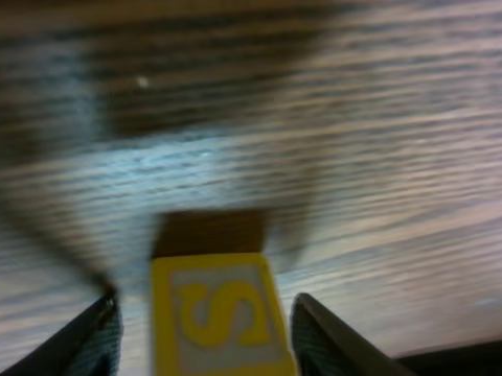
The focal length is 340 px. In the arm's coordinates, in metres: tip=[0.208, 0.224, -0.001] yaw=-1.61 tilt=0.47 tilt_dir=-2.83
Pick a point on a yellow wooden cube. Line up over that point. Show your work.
Yellow wooden cube: pixel (220, 333)
Spot straight below the gripper: (199, 288)
Gap right in the image ≈ 0.002 m
Gap up in the image ≈ 0.017 m (measured parallel to the ground, though from here the point appears below the landing spot)
Image right, in the arm's axes = (cos(yaw), sin(yaw)) = (cos(-1.61), sin(-1.61)) = (-0.039, -0.999)
Image up, in the arm's axes = (-sin(yaw), cos(yaw)) = (0.999, -0.039)
Move = gap right * image right + gap up * image up = 0.002 * (-0.039, -0.999) + 0.017 * (0.999, -0.039) = (0.017, -0.003) m
Target = tip + move = (0.208, 0.224) + (0.017, -0.003) = (0.225, 0.221) m
Length of the move = sqrt(0.017^2 + (-0.003)^2) = 0.017 m
Lined up before the move (within 0.02 m)? 0.017 < 0.02, so yes
